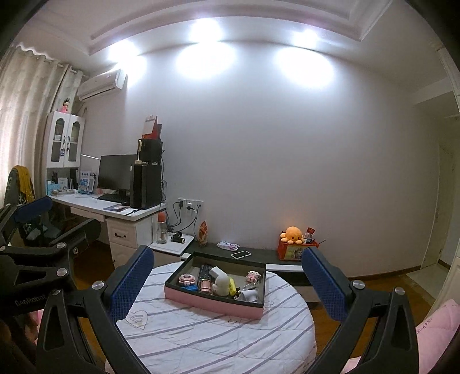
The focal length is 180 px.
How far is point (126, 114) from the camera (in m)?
1.578
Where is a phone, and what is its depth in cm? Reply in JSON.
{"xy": [243, 253], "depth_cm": 143.7}
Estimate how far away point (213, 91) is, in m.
1.441
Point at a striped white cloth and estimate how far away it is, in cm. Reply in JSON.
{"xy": [173, 337], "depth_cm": 29.2}
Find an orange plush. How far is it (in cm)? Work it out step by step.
Pixel: (293, 235)
Opposite edges: (291, 226), (291, 244)
Apparent size = 244 - 226 = 18 px
Physical size ≈ 14.2 cm
Depth = focal length * physical size / apparent size = 180 * 14.2 / 18 = 142.0 cm
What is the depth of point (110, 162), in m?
1.492
